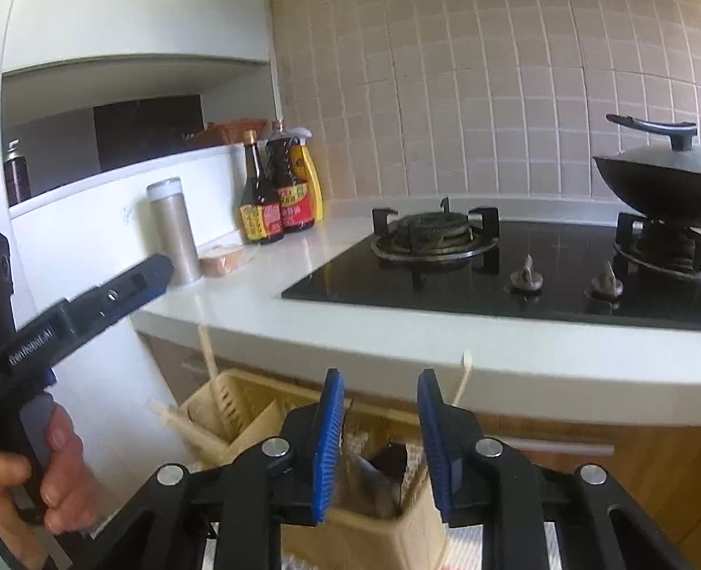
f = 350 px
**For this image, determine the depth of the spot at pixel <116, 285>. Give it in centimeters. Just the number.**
14.7

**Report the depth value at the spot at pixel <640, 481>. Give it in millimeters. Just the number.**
233

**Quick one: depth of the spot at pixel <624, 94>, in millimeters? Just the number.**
495

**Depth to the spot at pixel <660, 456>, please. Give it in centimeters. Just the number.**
21.5

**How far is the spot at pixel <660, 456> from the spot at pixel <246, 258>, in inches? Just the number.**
30.1

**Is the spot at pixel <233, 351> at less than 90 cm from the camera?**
Yes

